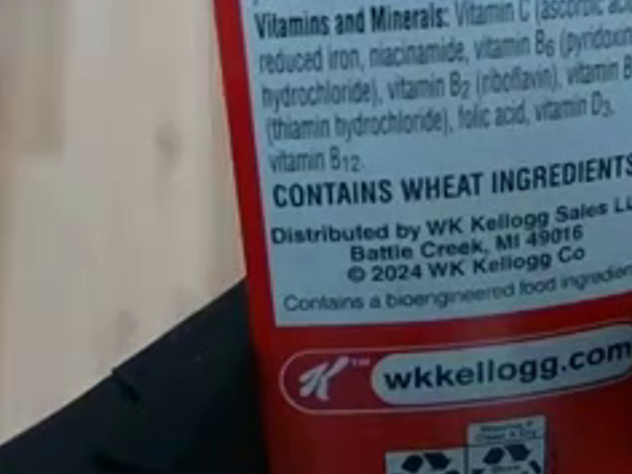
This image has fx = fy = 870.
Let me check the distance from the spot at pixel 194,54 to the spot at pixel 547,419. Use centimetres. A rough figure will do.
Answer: My estimate is 36cm.
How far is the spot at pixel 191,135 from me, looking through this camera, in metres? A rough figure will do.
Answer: 0.41m, roughly.
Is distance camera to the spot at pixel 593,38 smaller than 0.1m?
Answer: Yep.
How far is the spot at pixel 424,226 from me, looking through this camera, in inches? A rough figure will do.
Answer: It's about 3in away.
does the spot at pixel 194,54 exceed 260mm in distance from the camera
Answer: Yep.
